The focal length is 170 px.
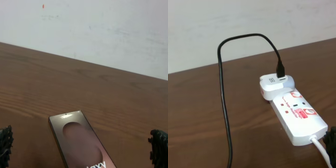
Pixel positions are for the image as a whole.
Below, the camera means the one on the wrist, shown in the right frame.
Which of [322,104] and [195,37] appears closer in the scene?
[322,104]

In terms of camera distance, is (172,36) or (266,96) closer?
(266,96)

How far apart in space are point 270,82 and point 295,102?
2.40 inches

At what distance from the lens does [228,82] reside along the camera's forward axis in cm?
48.1

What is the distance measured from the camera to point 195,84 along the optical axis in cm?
49.5

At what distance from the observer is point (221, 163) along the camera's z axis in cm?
26.5

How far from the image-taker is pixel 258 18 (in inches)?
22.29

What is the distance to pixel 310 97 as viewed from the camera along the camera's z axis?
0.379 m

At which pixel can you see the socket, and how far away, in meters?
(297, 113), 0.304 meters

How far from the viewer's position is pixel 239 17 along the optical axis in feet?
1.810

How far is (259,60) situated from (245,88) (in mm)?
164

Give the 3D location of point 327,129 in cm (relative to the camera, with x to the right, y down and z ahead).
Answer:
(12.4, 7.6, 28.5)

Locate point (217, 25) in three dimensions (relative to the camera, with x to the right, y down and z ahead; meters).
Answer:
(-0.114, -0.194, 0.548)

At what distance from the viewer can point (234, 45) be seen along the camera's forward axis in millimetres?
593

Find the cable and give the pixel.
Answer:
[223,95]

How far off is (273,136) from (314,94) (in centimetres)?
15.2

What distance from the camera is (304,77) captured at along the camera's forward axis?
449 mm

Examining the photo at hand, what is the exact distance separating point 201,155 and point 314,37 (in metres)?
0.569

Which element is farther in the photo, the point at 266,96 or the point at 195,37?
the point at 195,37
